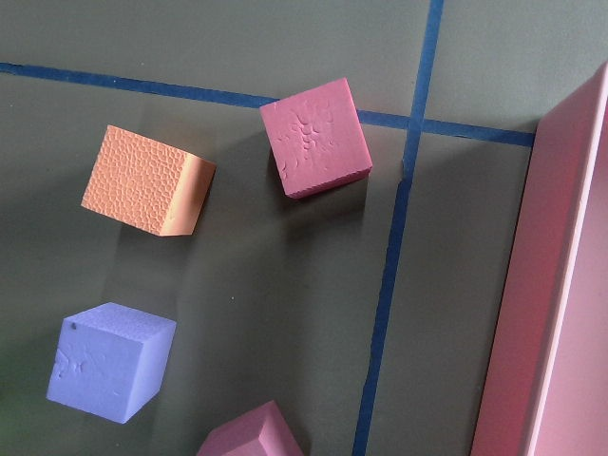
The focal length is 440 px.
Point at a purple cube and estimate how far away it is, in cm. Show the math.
Pixel: (115, 346)
Edge pixels: (94, 413), (125, 306)
Apparent size = sqrt((125 - 94)^2 + (413 - 306)^2) = 111 px
Real size: about 8.2 cm
Depth = focal length * real size / apparent size = 440 * 8.2 / 111 = 32.5 cm
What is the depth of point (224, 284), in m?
0.352
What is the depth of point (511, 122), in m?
0.328
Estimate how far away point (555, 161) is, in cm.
27.5
